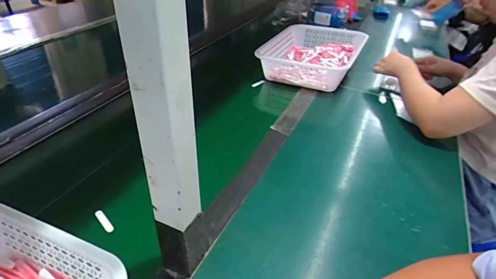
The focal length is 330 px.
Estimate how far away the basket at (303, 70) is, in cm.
104.4
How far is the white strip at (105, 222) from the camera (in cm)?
51.3
